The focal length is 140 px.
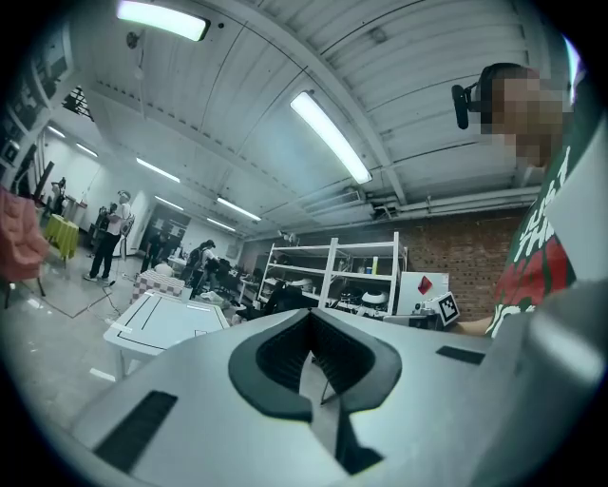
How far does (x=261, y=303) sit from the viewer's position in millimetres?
2658

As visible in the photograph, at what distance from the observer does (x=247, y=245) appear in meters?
6.263

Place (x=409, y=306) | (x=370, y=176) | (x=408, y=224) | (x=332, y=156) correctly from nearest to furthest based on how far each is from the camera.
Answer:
(x=409, y=306) < (x=370, y=176) < (x=332, y=156) < (x=408, y=224)

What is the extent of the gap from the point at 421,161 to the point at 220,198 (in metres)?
3.963

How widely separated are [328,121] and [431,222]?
86.53 inches

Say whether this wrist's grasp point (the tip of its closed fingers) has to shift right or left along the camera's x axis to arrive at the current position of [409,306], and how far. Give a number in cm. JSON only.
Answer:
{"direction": "right", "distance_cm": 115.0}

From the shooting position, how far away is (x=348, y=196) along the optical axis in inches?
92.10

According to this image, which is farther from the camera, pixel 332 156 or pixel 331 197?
pixel 331 197

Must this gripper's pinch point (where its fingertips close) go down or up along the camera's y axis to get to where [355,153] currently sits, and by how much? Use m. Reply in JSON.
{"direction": "up", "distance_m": 0.981}

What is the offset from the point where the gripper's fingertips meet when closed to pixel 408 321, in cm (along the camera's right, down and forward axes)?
(21.8, 12.4, 14.8)

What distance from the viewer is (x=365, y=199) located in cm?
235.2

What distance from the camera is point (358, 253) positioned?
2410mm

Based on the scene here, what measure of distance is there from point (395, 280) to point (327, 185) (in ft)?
6.284

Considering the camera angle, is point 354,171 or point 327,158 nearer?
point 354,171

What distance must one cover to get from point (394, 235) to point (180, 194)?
6.392 metres

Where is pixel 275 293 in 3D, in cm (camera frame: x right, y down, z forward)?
(-52.1, 87.9, 233.1)

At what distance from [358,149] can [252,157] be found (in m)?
1.724

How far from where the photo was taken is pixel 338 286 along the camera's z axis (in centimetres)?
263.3

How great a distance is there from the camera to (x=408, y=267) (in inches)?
78.09

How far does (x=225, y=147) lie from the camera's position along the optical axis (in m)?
2.002

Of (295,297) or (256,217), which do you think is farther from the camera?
(256,217)

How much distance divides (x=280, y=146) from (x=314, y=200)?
4.672 feet

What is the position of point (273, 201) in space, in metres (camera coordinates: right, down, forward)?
(-0.845, -1.025, 3.498)

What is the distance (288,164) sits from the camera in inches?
87.01

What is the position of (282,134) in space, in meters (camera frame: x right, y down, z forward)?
(-0.327, -1.458, 1.676)

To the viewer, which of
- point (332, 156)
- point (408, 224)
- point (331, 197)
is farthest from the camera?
point (331, 197)

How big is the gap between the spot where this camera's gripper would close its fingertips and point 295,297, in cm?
252.5
